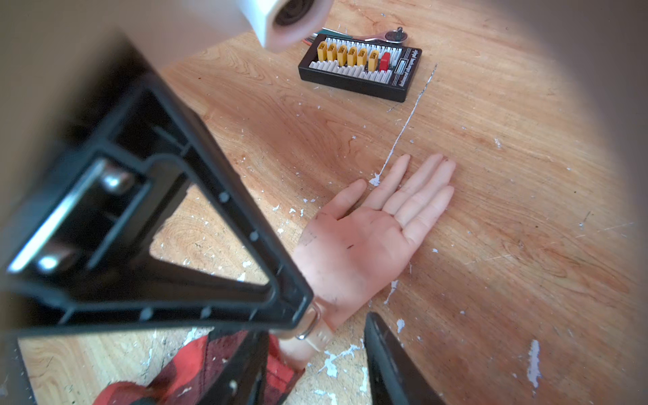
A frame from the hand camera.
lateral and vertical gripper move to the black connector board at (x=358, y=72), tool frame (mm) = right: 49, up: 92
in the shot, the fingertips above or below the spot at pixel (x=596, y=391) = above
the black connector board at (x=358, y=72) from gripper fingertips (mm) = 271
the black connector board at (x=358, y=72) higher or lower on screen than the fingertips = higher
